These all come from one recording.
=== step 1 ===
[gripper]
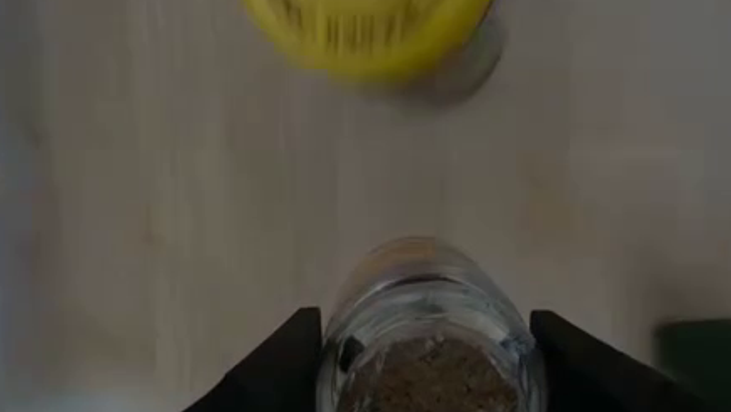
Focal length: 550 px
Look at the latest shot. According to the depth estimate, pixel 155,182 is twenty-three centimetres from the camera.
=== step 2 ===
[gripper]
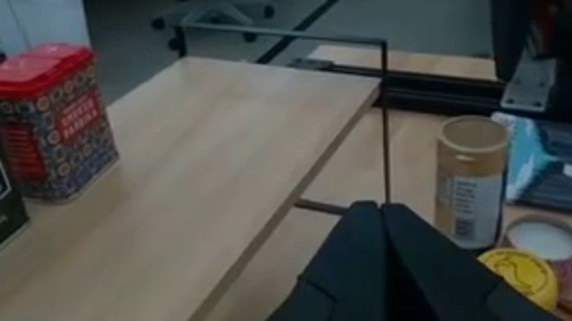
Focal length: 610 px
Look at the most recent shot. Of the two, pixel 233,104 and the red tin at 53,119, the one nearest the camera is the red tin at 53,119.
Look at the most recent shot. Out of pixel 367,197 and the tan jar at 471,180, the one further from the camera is pixel 367,197.
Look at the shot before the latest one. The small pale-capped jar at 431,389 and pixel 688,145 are fifteen centimetres apart.
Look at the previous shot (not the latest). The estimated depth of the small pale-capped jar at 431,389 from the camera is eight centimetres.
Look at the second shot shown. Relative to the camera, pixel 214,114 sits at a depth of forty-seven centimetres.
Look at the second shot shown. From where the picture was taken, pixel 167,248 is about thirty-four centimetres away.
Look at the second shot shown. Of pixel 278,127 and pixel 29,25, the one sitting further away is pixel 29,25.
